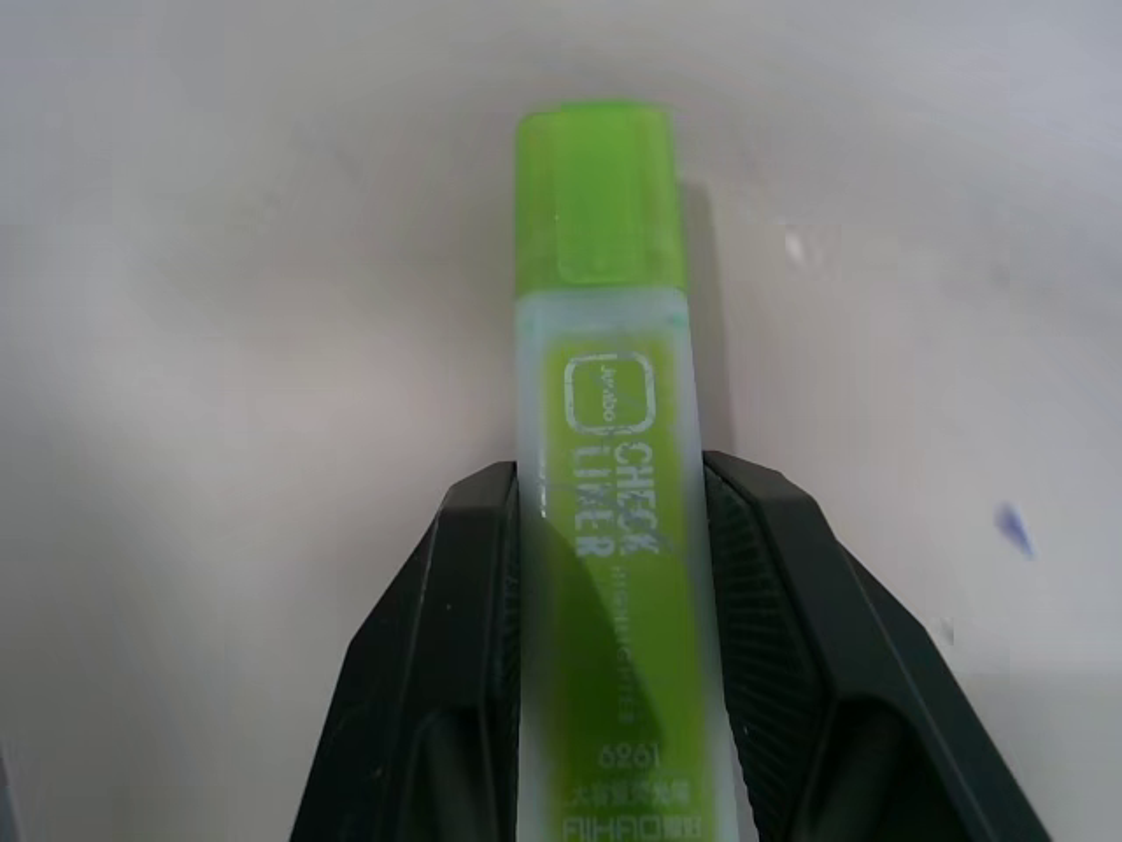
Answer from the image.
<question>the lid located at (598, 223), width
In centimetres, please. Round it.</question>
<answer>Somewhere near 2 centimetres.</answer>
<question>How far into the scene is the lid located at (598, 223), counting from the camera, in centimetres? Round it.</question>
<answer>It's 9 centimetres away.</answer>
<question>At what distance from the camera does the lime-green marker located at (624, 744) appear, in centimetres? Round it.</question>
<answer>Its depth is about 8 centimetres.</answer>
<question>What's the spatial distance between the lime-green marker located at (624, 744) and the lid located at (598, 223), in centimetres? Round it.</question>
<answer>Approximately 6 centimetres.</answer>
